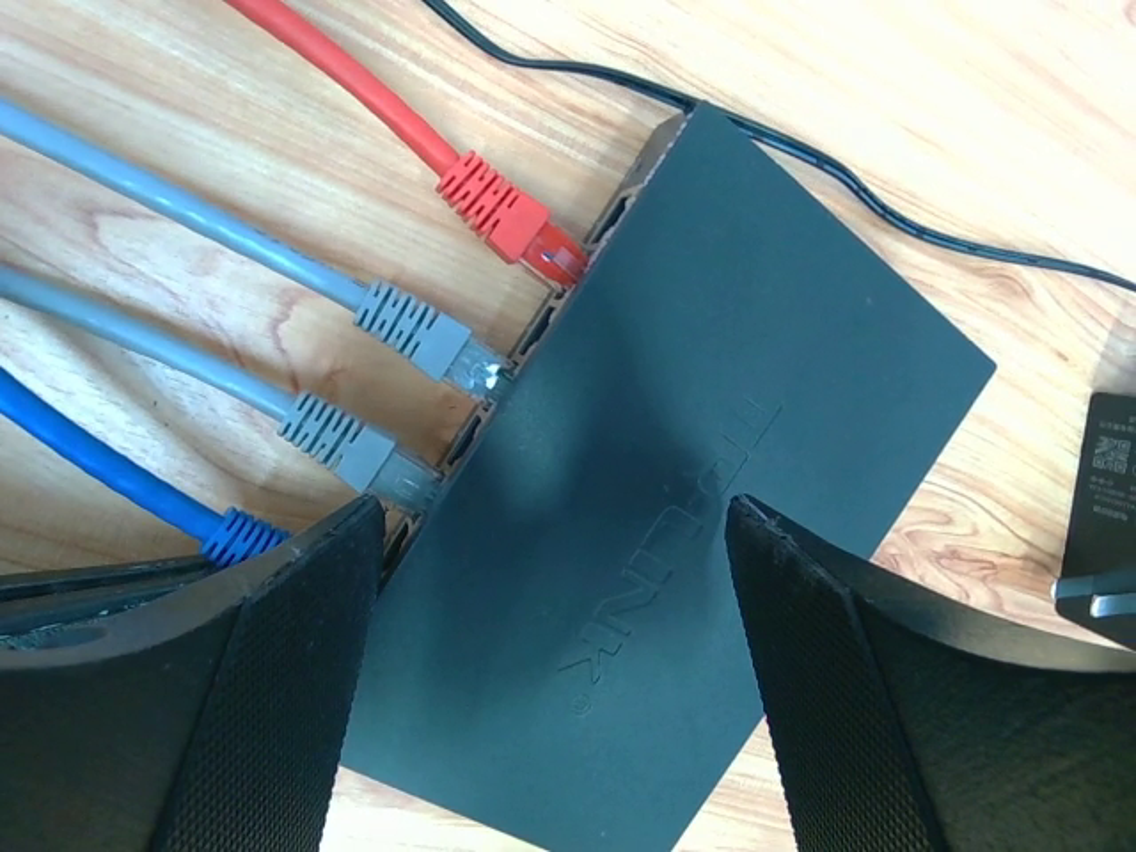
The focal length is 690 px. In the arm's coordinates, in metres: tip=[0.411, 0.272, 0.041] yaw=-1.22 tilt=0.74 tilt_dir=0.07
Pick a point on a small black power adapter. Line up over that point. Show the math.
Small black power adapter: at (1104, 515)
Where the gripper would land: (555, 516)
Error right in the image: about 0.172 m
Error up in the image: about -0.016 m
Image right, in the arm's axes = (cos(yaw), sin(yaw)) = (cos(-1.22), sin(-1.22)) = (0.344, -0.939)
Image up, in the arm's axes = (-sin(yaw), cos(yaw)) = (0.939, 0.344)
Move = error right * image right + error up * image up = 0.172 * (0.344, -0.939) + (-0.016) * (0.939, 0.344) = (0.044, -0.167) m
Target = tip + move = (0.411, 0.272) + (0.044, -0.167) = (0.455, 0.105) m
Distance to move = sqrt(0.044^2 + (-0.167)^2) = 0.173 m
Lined up before moving (within 0.02 m)? 0.173 >= 0.02, so no
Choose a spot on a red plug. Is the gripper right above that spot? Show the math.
Red plug: at (506, 212)
Where the gripper would land: (555, 516)
Error right in the image: about -0.010 m
Error up in the image: about 0.063 m
Image right, in the arm's axes = (cos(yaw), sin(yaw)) = (cos(-1.22), sin(-1.22)) = (0.344, -0.939)
Image up, in the arm's axes = (-sin(yaw), cos(yaw)) = (0.939, 0.344)
Move = error right * image right + error up * image up = -0.010 * (0.344, -0.939) + 0.063 * (0.939, 0.344) = (0.056, 0.031) m
Target = tip + move = (0.411, 0.272) + (0.056, 0.031) = (0.467, 0.303) m
Distance to move = sqrt(0.056^2 + 0.031^2) = 0.064 m
Lined up (within 0.02 m)? 0.064 >= 0.02, so no
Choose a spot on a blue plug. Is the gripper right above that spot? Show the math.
Blue plug: at (240, 535)
Where the gripper would land: (555, 516)
Error right in the image: about -0.065 m
Error up in the image: about -0.002 m
Image right, in the arm's axes = (cos(yaw), sin(yaw)) = (cos(-1.22), sin(-1.22)) = (0.344, -0.939)
Image up, in the arm's axes = (-sin(yaw), cos(yaw)) = (0.939, 0.344)
Move = error right * image right + error up * image up = -0.065 * (0.344, -0.939) + (-0.002) * (0.939, 0.344) = (-0.024, 0.060) m
Target = tip + move = (0.411, 0.272) + (-0.024, 0.060) = (0.387, 0.332) m
Distance to move = sqrt((-0.024)^2 + 0.060^2) = 0.065 m
Lined up (within 0.02 m)? 0.065 >= 0.02, so no
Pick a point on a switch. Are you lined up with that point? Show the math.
Switch: at (710, 446)
Where the gripper would land: (555, 516)
Error right in the image: about 0.034 m
Error up in the image: about 0.014 m
Image right, in the arm's axes = (cos(yaw), sin(yaw)) = (cos(-1.22), sin(-1.22)) = (0.344, -0.939)
Image up, in the arm's axes = (-sin(yaw), cos(yaw)) = (0.939, 0.344)
Move = error right * image right + error up * image up = 0.034 * (0.344, -0.939) + 0.014 * (0.939, 0.344) = (0.025, -0.027) m
Target = tip + move = (0.411, 0.272) + (0.025, -0.027) = (0.436, 0.245) m
Distance to move = sqrt(0.025^2 + (-0.027)^2) = 0.037 m
Lined up (within 0.02 m)? 0.037 >= 0.02, so no
